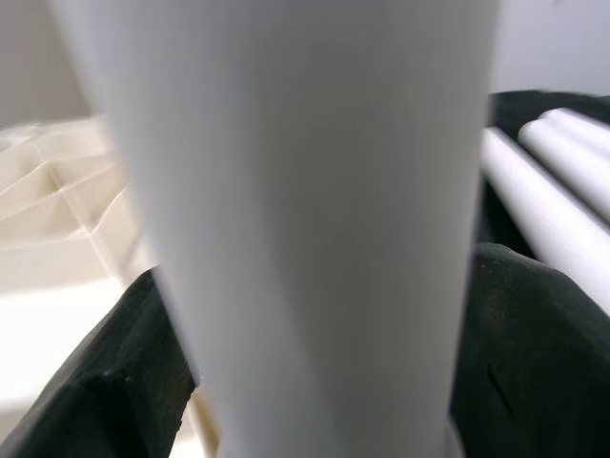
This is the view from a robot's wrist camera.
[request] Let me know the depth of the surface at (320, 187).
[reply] 45 millimetres
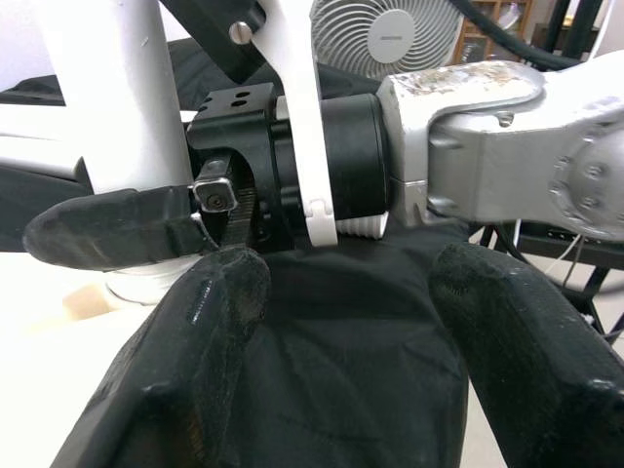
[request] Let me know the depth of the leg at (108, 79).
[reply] 128 millimetres
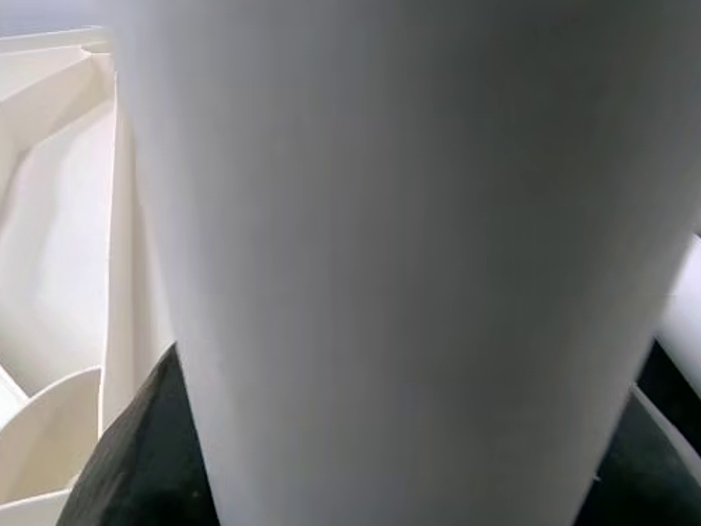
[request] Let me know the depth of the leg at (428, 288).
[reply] 50 millimetres
